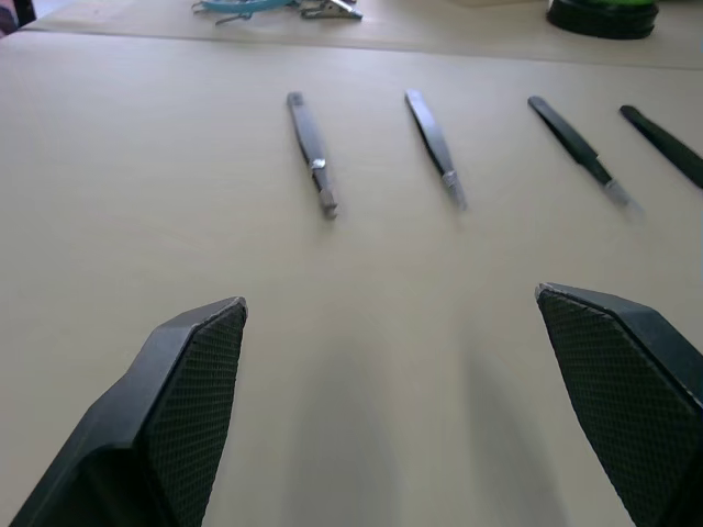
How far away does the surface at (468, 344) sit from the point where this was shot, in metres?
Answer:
About 0.146 m.
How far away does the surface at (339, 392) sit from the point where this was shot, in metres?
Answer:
About 0.133 m.
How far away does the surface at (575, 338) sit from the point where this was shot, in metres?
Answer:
About 0.086 m.
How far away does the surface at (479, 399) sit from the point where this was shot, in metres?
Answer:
About 0.133 m.
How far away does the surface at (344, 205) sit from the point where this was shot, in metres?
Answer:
About 0.199 m.
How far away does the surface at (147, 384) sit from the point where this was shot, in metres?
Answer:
About 0.062 m.
